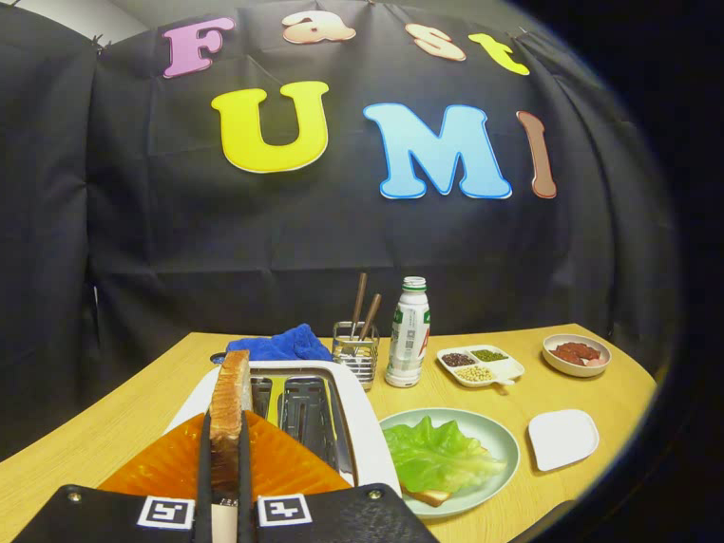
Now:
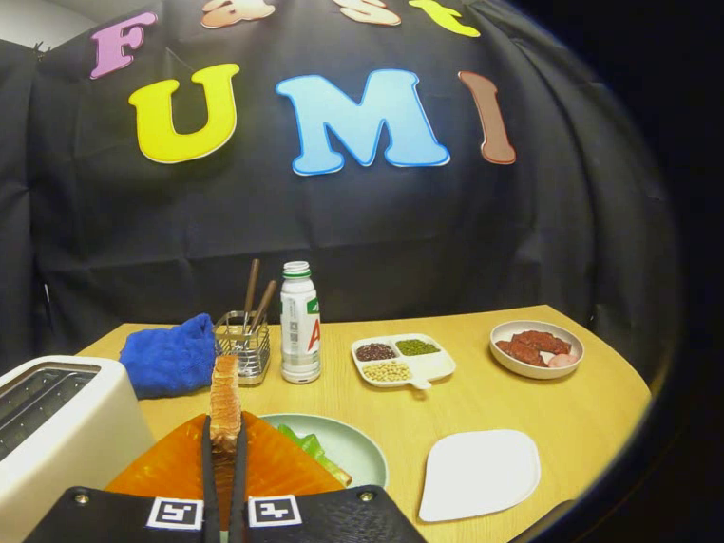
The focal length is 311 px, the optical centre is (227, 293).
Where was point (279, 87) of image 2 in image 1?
[366, 111]
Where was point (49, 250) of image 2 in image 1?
[108, 251]
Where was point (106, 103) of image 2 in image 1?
[183, 104]
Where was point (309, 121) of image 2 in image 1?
[394, 147]
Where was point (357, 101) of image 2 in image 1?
[437, 133]
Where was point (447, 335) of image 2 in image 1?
[506, 346]
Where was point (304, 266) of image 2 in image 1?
[420, 281]
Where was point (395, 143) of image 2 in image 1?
[468, 176]
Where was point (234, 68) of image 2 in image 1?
[323, 87]
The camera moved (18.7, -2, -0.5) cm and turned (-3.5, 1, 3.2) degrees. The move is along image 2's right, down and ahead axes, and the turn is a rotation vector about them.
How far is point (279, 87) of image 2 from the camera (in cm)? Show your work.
Match in image 1: (366, 111)
Lens distortion: too large to triangulate
Depth by eye ≈ 57.8 cm
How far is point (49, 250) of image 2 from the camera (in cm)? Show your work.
Match in image 1: (108, 251)
Lens distortion: too large to triangulate
Depth by eye ≈ 88.7 cm
